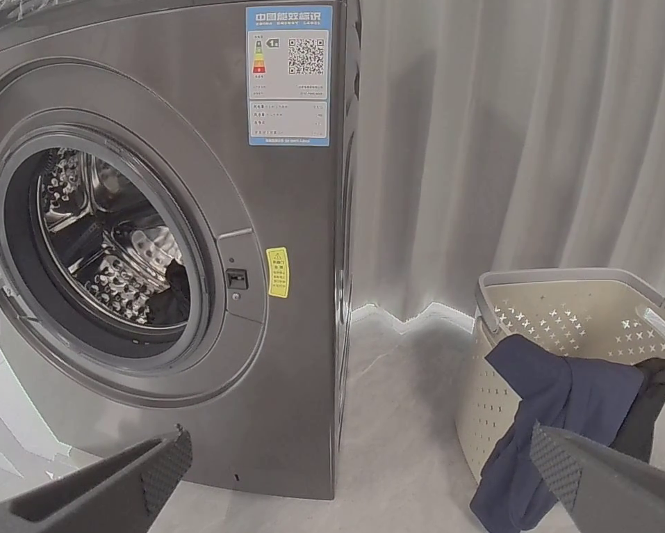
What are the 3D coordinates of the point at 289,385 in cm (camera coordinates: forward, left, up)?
(42.6, 5.3, -14.3)

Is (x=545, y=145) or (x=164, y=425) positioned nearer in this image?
(x=164, y=425)

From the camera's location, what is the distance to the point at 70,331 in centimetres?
45.6

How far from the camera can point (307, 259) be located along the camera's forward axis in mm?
339

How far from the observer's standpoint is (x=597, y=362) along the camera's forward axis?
39.0 cm

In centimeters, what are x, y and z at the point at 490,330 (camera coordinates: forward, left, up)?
(51.7, -24.0, -10.0)

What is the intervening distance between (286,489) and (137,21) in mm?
671

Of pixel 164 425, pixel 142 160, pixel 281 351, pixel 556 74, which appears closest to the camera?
pixel 142 160

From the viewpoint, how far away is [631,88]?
692mm

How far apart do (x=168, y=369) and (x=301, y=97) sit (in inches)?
14.82

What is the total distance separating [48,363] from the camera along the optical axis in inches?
18.89

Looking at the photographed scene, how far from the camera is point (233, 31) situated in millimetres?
245

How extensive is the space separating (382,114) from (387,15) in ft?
0.765

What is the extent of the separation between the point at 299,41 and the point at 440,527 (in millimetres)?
725

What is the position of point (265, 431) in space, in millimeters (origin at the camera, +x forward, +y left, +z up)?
(480, 95, -230)

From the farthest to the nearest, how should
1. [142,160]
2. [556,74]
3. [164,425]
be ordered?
[556,74] → [164,425] → [142,160]

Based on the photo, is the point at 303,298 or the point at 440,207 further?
the point at 440,207

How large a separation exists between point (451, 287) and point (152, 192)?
0.912 meters

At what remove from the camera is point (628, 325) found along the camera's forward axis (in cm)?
59.9

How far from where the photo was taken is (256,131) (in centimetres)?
28.4

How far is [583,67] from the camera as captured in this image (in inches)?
26.48

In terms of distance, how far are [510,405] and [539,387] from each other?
0.298 ft

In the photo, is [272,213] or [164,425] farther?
[164,425]
